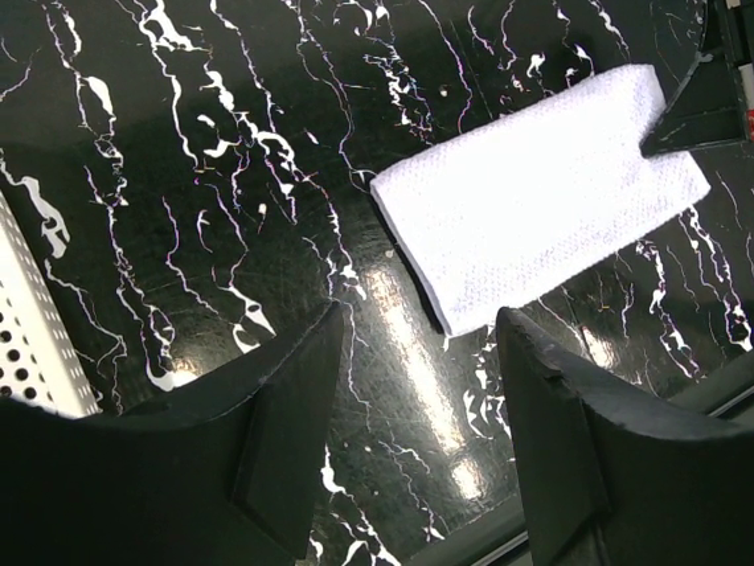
| the towel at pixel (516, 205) fingertip range | 24.3cm. |
| left or right from the fingertips to the white perforated basket at pixel (42, 374) | Left. |
| the white perforated basket at pixel (42, 374) distance from lens | 23.1cm. |
